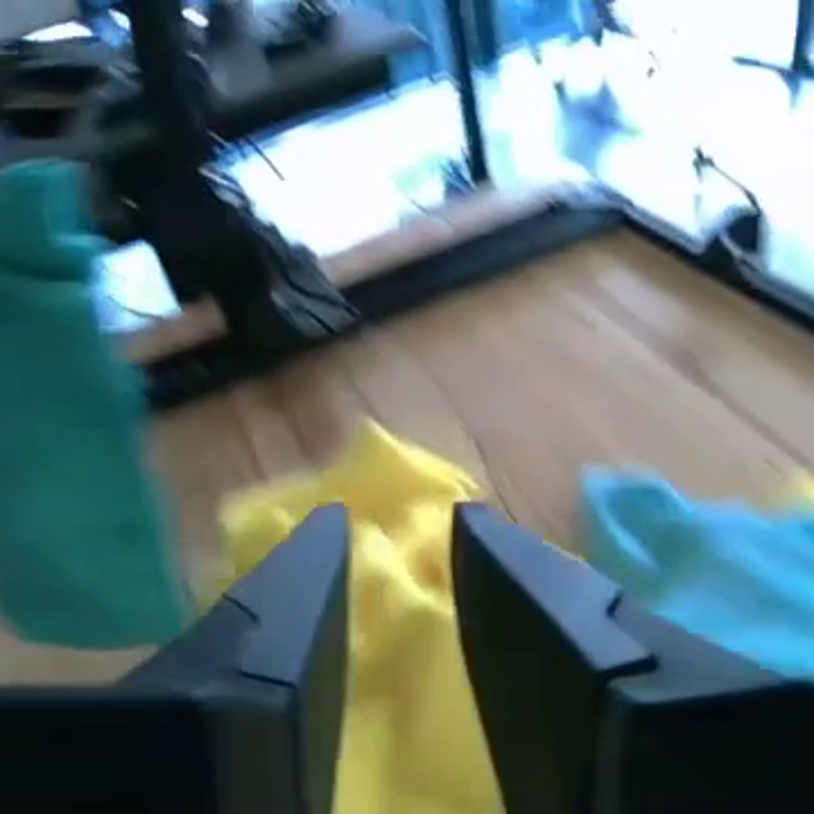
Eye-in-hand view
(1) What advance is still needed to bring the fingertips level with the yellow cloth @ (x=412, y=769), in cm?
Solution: approx. 10.9 cm
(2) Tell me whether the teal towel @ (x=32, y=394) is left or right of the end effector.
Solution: left
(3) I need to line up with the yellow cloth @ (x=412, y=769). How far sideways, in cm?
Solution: 1.6 cm to the right
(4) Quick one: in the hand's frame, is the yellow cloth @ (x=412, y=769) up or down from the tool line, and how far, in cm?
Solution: 16.3 cm down
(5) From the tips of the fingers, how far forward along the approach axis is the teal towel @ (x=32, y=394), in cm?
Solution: approx. 16.5 cm
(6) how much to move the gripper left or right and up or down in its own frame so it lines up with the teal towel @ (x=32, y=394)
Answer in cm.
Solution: 12.7 cm to the left, 3.6 cm down
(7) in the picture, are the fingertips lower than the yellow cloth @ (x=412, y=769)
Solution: no
